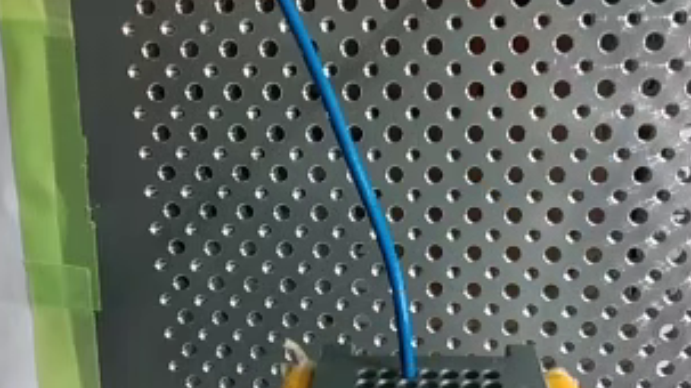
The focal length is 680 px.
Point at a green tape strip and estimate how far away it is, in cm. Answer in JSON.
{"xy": [35, 151], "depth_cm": 36.5}
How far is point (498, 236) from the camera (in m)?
0.35
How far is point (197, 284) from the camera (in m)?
0.38
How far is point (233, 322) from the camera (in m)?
0.38
